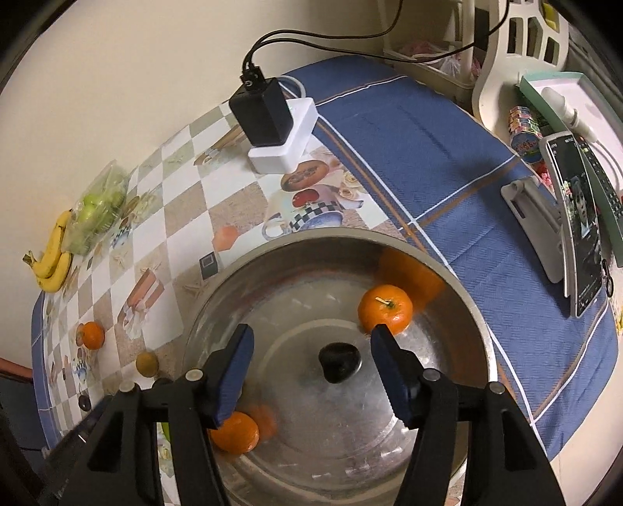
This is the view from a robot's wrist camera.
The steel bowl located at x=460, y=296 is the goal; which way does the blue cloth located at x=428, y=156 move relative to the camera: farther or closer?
closer

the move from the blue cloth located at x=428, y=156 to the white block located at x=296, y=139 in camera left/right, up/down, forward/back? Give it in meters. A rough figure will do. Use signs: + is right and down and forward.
(-0.14, -0.02, +0.02)

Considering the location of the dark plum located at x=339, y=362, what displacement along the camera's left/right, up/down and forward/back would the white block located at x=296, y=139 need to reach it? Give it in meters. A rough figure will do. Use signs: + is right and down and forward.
(+0.03, +0.20, -0.08)

